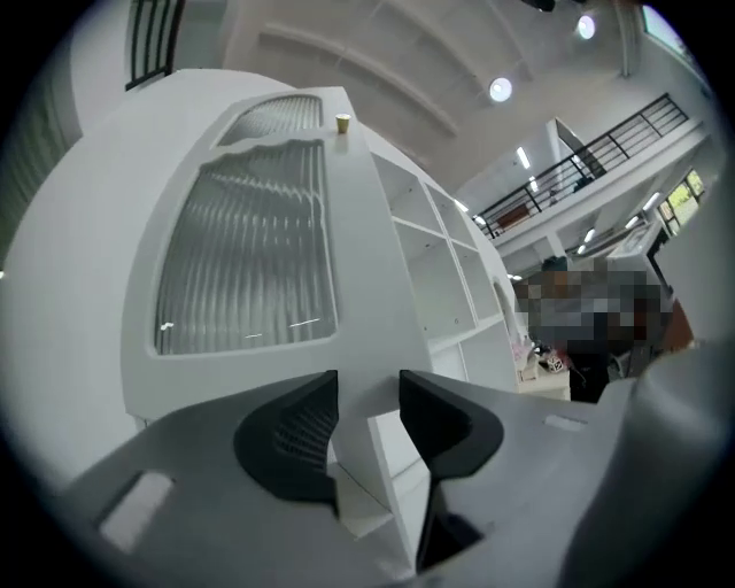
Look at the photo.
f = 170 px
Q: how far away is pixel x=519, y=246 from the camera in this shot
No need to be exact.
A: 3017 mm
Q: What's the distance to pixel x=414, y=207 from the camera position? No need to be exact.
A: 639 mm
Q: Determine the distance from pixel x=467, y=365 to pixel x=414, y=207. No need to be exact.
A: 753 mm
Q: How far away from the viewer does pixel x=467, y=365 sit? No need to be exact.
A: 724 mm
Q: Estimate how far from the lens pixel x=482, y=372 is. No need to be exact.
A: 667 mm
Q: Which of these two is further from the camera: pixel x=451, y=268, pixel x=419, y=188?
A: Pixel x=419, y=188
